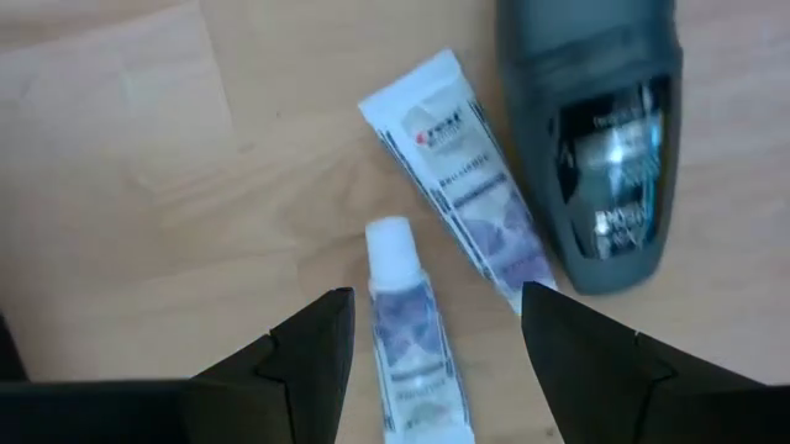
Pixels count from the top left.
- how far left-right is the dark grey bottle at (598, 136) relative to the hand
- 4.4 centimeters to the right.
- How far does the TCP still need to travel forward to reach the level of the dark grey bottle at (598, 136)?
- 1.4 centimeters.
